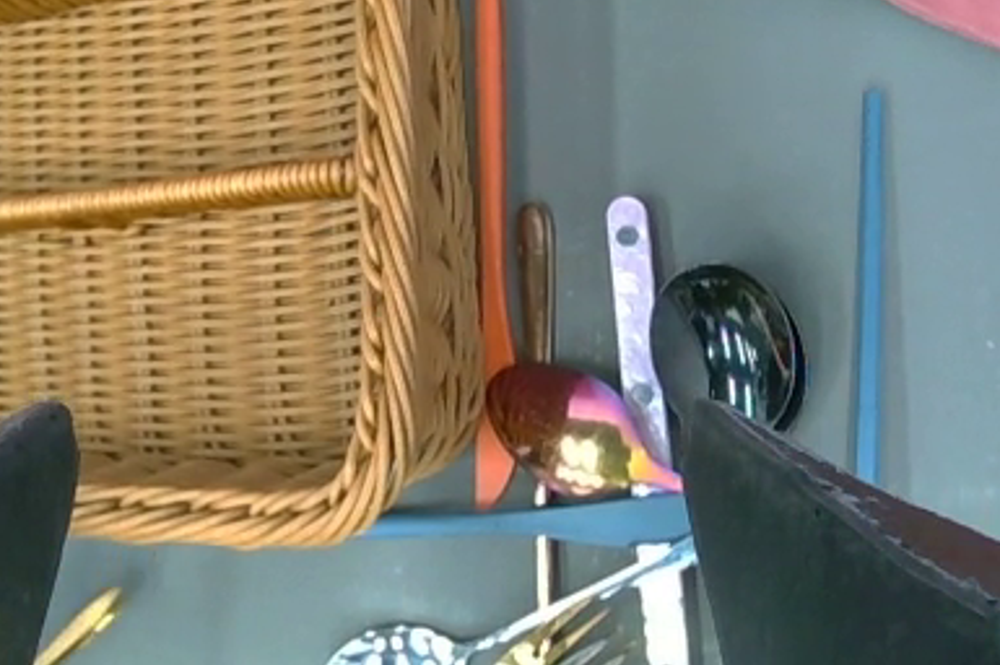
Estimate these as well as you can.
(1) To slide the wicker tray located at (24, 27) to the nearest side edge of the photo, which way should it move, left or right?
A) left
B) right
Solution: A
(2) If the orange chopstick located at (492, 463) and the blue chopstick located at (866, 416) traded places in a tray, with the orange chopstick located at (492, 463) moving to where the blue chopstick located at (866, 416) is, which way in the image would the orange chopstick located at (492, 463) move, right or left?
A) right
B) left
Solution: A
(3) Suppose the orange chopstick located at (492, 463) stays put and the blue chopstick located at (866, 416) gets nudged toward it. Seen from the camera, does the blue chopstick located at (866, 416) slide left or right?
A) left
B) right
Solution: A
